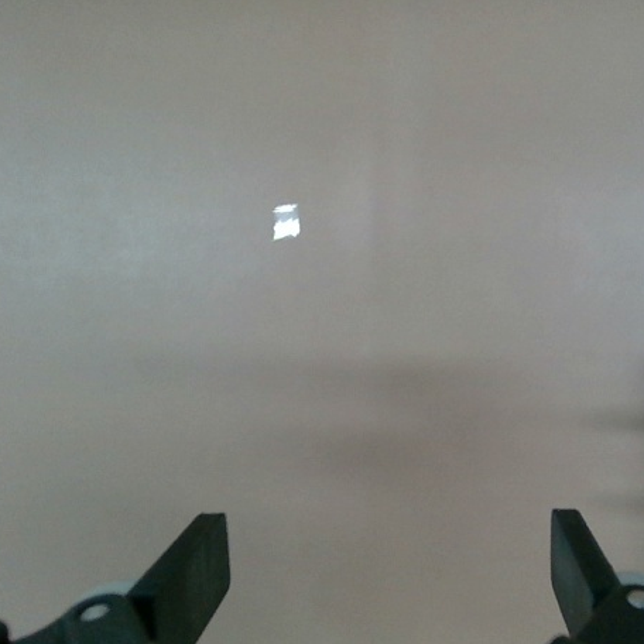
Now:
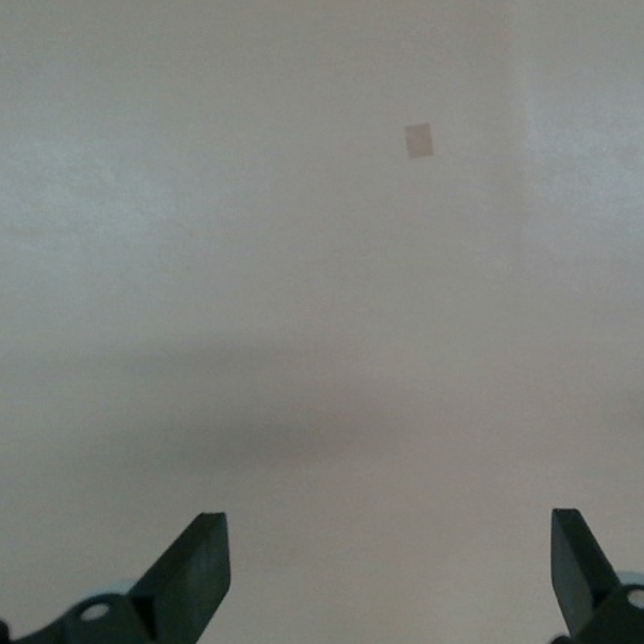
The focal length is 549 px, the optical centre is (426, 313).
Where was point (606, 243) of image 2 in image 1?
[460, 334]
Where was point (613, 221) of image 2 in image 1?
[469, 312]
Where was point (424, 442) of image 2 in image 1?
[273, 504]
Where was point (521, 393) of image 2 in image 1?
[367, 471]
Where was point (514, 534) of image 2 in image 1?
[351, 612]
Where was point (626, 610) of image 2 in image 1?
on the gripper
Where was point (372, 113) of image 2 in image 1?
[254, 192]
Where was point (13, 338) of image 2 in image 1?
out of view
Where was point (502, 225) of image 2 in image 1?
[360, 305]
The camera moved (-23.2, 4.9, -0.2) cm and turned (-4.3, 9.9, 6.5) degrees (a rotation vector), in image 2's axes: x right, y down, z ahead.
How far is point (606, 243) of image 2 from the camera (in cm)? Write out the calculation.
Match in image 1: (460, 334)
Lens distortion: small
Corrected for the turn = (460, 334) rotated by (4.3, -9.9, -6.5) degrees = (365, 294)
Shift in x = 365 − 606 = -241 px
Pixels from centre = 365 − 426 = -61 px
Depth = (focal length × move right − pixels from centre × move ahead) / shift = (549 × (-23.2) − (-61) × (-0.2)) / (-241) = (-12736.8 − 12.2) / (-241) = -12749 / (-241) = 52.9 cm
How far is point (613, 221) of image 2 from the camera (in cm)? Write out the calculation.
Match in image 1: (469, 312)
Lens distortion: small
Corrected for the turn = (469, 312) rotated by (4.3, -9.9, -6.5) degrees = (371, 271)
Shift in x = 371 − 613 = -242 px
Pixels from centre = 371 − 426 = -55 px
Depth = (focal length × move right − pixels from centre × move ahead) / shift = (549 × (-23.2) − (-55) × (-0.2)) / (-242) = (-12736.8 − 11) / (-242) = -12747.8 / (-242) = 52.7 cm
